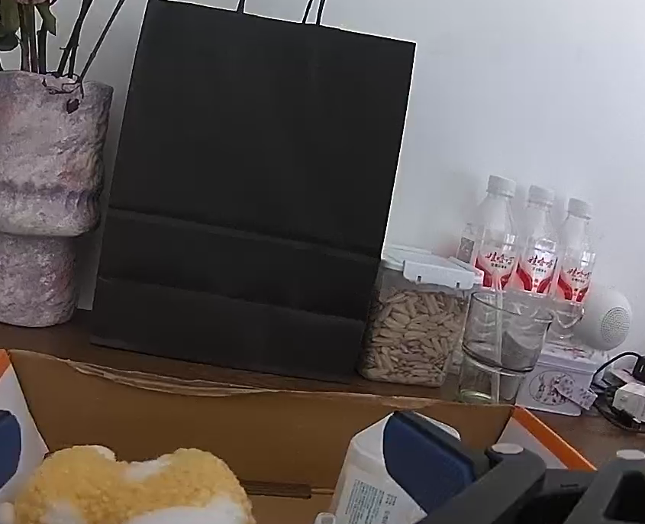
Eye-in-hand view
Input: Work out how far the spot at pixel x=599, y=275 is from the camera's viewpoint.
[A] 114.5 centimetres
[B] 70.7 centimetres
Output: [B] 70.7 centimetres
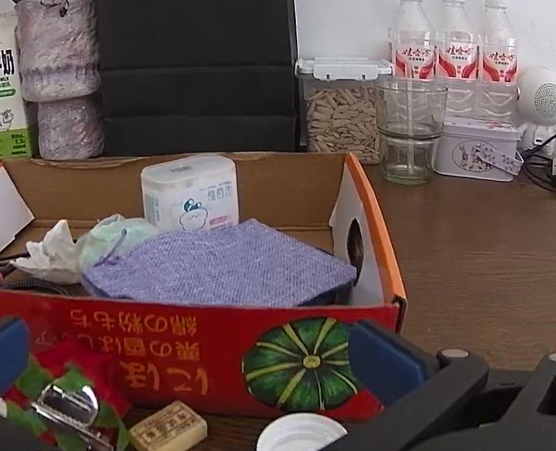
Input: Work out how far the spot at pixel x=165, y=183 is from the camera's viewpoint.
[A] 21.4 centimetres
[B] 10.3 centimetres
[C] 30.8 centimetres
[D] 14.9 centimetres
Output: [C] 30.8 centimetres
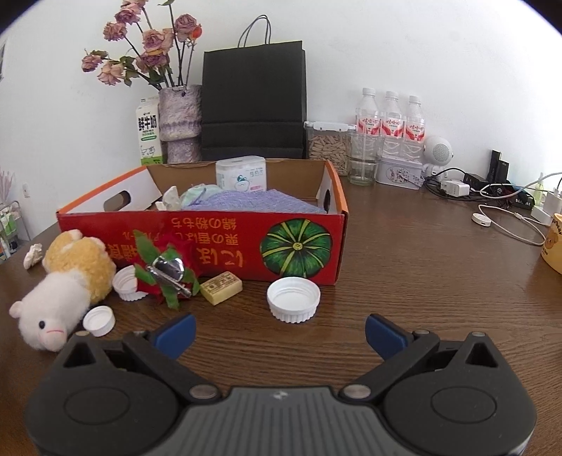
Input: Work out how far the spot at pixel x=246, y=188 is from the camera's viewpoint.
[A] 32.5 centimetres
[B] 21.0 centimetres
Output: [A] 32.5 centimetres
